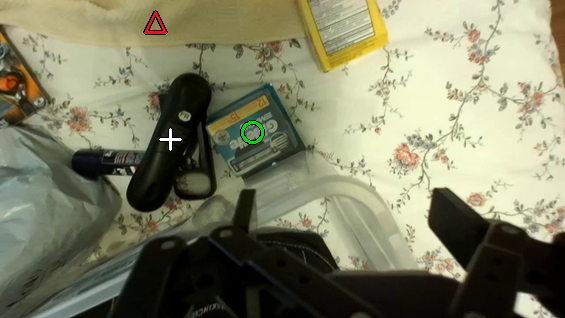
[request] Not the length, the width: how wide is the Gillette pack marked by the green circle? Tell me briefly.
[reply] roughly 10.5cm
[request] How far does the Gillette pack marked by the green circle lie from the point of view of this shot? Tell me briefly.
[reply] Depth: 41.3cm.
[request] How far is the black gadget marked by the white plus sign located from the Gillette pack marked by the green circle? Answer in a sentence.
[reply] The distance is about 10.4cm.
